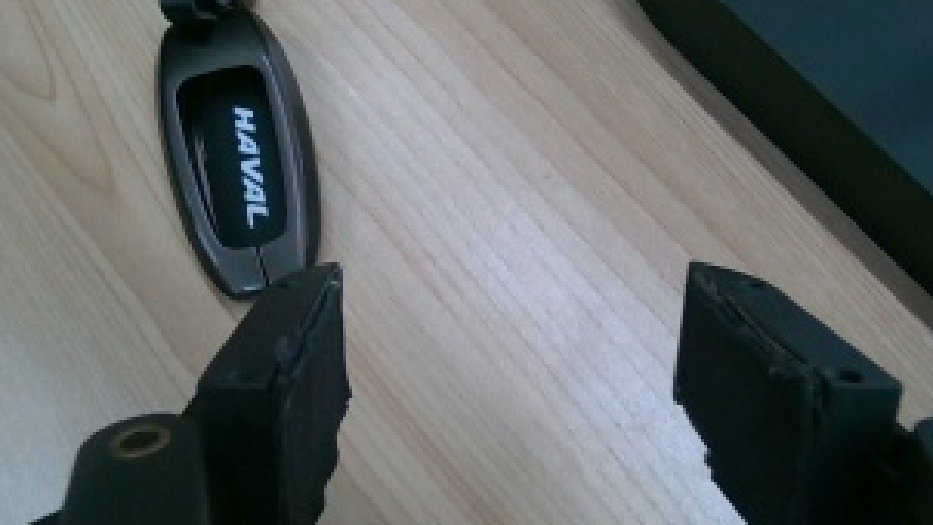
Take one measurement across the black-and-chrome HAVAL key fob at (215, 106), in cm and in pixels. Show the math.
Real size ~ 3.9 cm
Endpoints: (162, 121), (296, 85)
Size in the image = sqrt((296 - 162)**2 + (121 - 85)**2) = 139 px
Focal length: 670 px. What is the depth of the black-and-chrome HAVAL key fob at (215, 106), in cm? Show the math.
Depth = focal length * real size / size in the image = 670 * 3.9 / 139 = 18.8 cm
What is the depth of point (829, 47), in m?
0.212
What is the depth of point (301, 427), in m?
0.075
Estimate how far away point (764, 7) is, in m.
0.217
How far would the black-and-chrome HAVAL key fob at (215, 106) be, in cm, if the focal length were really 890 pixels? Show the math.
Depth = focal length * real size / size in the image = 890 * 3.9 / 139 = 25.0 cm
